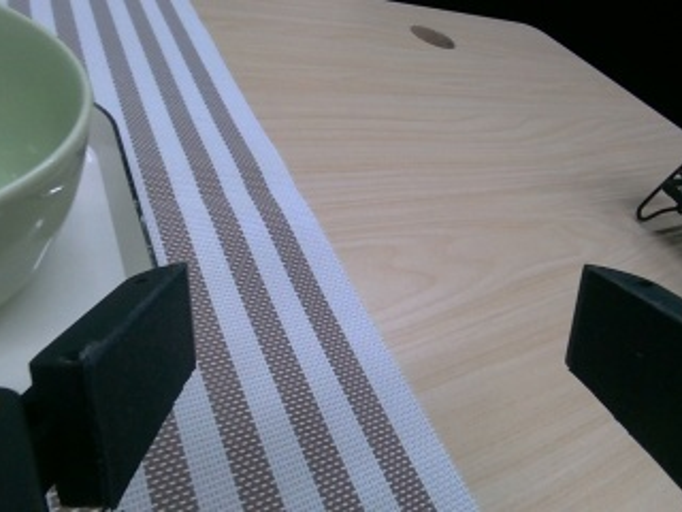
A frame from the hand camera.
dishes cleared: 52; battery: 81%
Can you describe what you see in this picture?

I see a light green bowl on a white surface with a dark edge, next to a striped mat on a light wooden table, with my two black gripper fingers in the foreground.

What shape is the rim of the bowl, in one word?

Round

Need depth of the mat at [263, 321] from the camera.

0.176 m

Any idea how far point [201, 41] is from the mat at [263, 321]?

0.232 m

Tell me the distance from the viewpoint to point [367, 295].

0.202 m

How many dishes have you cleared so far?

I have cleared 52 dishes so far.

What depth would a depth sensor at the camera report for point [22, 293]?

0.154 m

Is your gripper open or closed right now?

It's open.

